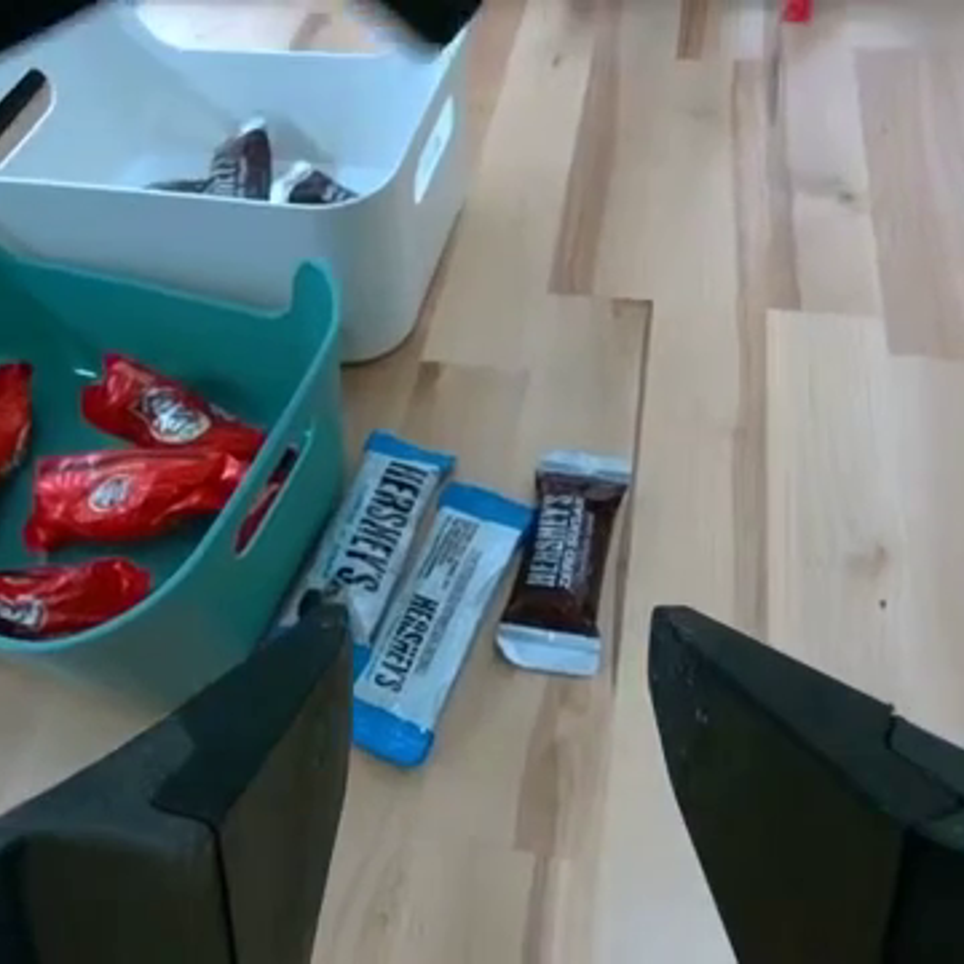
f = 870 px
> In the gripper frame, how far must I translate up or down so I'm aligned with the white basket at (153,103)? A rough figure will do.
In the gripper's own frame, the vertical correction needed to align with the white basket at (153,103) is 9 cm up.
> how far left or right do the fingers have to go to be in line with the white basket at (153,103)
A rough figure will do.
For the white basket at (153,103): 14 cm to the left.
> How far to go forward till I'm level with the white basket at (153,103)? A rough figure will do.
I'd say 36 cm.
